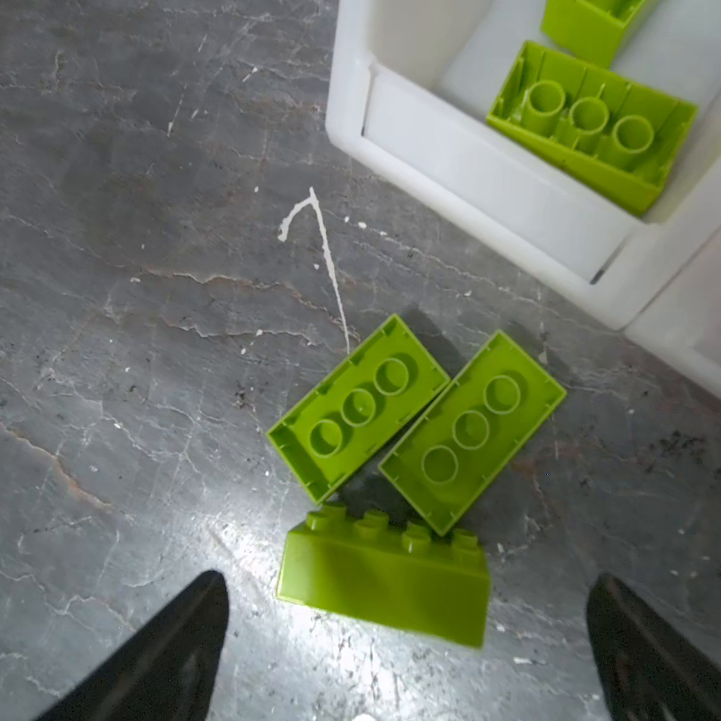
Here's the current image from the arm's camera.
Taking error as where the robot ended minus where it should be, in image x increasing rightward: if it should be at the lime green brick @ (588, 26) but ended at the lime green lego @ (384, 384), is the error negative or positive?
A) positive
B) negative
B) negative
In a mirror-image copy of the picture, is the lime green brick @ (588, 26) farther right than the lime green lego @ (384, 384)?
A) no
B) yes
A) no
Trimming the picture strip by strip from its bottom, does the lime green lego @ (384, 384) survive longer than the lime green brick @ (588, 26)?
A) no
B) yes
A) no
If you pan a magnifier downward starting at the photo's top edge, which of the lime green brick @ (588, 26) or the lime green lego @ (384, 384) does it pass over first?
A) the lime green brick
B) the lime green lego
A) the lime green brick
